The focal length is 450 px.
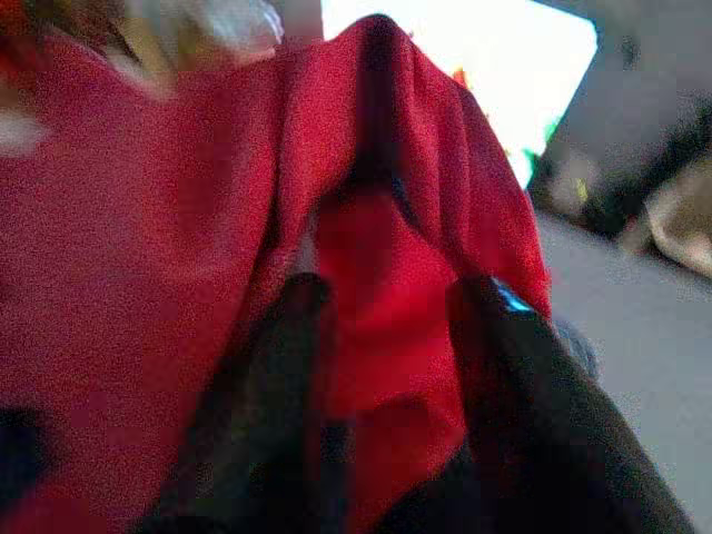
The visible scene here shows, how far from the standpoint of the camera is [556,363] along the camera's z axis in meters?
0.06

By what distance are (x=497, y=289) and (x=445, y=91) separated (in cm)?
4.8

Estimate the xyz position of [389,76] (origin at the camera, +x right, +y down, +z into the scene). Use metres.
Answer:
(0.007, -0.041, 0.099)

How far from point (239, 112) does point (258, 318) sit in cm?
4.5

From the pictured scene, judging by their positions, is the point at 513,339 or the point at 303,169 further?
the point at 303,169

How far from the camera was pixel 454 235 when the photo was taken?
108 millimetres

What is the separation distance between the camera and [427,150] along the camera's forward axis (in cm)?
10.4

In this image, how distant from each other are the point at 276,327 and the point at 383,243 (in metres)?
0.05

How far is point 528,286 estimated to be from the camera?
102 millimetres

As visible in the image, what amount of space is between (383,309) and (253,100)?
0.06 meters

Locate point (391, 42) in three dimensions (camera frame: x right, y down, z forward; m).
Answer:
(0.007, -0.048, 0.097)

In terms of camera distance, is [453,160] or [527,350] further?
[453,160]

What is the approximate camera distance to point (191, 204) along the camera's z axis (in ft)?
0.29

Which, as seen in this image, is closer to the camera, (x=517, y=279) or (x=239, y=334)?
(x=239, y=334)

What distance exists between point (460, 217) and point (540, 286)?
0.02m

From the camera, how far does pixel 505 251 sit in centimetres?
10.5

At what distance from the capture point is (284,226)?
0.301ft

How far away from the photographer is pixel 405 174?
0.10 meters

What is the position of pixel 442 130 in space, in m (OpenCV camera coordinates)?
(0.020, -0.031, 0.105)

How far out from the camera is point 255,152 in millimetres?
90
